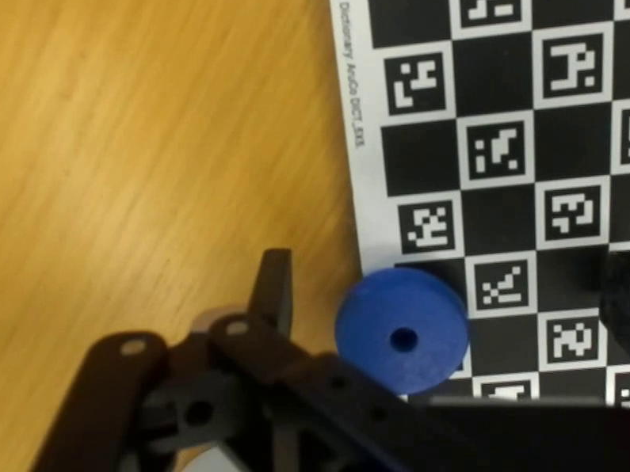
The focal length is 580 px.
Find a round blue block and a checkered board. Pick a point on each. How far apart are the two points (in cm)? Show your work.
Round blue block: pixel (402, 314), depth ~ 16.2 cm
Checkered board: pixel (550, 152), depth ~ 15.5 cm
Gap in the image plane ~ 5.9 cm
Depth gap = 16.2 - 15.5 = 0.7 cm
Total distance = sqrt(gap in the image plane**2 + depth gap**2) = sqrt(5.9**2 + 0.7**2) = 5.9 cm
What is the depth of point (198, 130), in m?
0.160
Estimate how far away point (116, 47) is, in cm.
15.3
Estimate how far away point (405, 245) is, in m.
0.165
